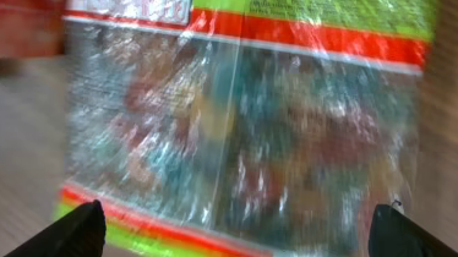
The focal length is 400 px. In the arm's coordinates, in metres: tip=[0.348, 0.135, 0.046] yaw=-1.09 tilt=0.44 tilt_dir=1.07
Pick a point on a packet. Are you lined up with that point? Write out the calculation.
Packet: at (252, 9)
Where the gripper would land: (269, 168)
Gap right in the image ≈ -0.005 m
Gap up in the image ≈ 0.055 m
Image right, in the arm's axes = (cos(yaw), sin(yaw)) = (cos(-1.09), sin(-1.09)) = (0.462, -0.887)
Image up, in the arm's axes = (-sin(yaw), cos(yaw)) = (0.887, 0.462)
Move = gap right × image right + gap up × image up = -0.005 × (0.462, -0.887) + 0.055 × (0.887, 0.462) = (0.046, 0.030) m
Goal = tip + move = (0.348, 0.135) + (0.046, 0.030) = (0.394, 0.165) m
Distance to move = √(0.046² + 0.030²) = 0.055 m
Lined up (within 0.02 m)? 0.055 ≥ 0.02, so no
